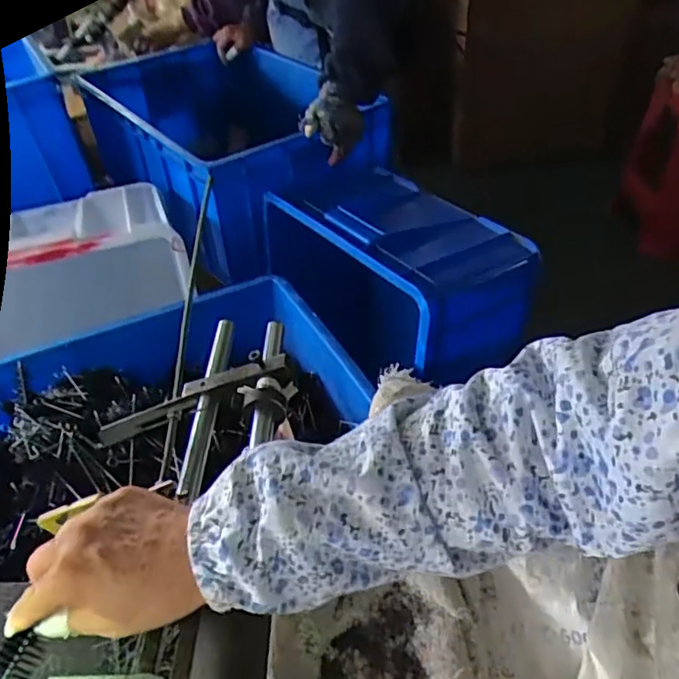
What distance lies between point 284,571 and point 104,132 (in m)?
1.176

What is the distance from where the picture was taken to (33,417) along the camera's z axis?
751 millimetres

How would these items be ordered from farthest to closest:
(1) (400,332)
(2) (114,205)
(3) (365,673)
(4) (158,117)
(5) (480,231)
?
1. (4) (158,117)
2. (1) (400,332)
3. (2) (114,205)
4. (5) (480,231)
5. (3) (365,673)

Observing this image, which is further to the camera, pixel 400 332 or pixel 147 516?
pixel 400 332

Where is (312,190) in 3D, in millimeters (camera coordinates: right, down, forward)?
(-44, -246, 1000)

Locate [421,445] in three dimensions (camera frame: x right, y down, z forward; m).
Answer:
(0.042, 0.055, 0.313)

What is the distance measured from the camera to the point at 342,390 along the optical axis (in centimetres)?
82.5

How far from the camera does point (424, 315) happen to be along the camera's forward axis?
0.782m

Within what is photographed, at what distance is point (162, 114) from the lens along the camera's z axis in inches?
50.06

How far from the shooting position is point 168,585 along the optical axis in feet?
1.021

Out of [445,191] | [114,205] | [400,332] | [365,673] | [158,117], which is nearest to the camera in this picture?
[365,673]

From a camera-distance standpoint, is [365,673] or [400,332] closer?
[365,673]

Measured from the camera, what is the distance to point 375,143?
1031 mm

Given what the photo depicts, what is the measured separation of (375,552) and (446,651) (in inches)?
6.37

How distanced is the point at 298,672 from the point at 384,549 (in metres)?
0.164

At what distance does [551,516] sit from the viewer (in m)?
0.296

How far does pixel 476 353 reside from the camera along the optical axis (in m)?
0.932

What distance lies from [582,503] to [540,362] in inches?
2.89

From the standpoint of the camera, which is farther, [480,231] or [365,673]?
[480,231]

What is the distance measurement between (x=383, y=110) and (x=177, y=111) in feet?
1.603

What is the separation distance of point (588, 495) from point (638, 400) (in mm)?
62

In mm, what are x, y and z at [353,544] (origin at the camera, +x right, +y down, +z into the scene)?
(7, 102, 299)

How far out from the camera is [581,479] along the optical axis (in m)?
0.288
